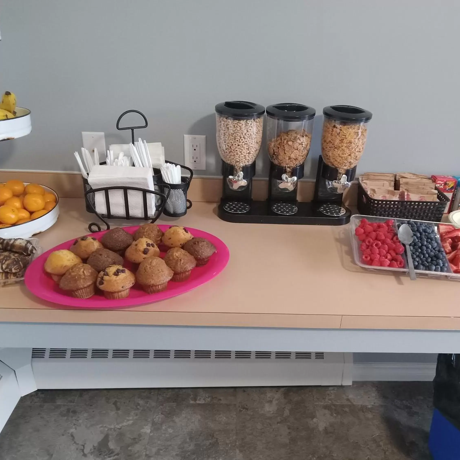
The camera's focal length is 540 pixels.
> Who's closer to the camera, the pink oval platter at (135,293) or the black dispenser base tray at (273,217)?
The pink oval platter is closer to the camera.
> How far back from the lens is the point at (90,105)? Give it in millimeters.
Depth: 1556 millimeters.
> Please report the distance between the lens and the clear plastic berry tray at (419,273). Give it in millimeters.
1347 millimeters.
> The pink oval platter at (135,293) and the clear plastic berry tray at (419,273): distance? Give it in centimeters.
Best guess: 69.7 centimeters.
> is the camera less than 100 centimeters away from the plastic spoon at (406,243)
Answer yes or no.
no
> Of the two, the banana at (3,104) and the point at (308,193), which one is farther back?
The point at (308,193) is more distant.
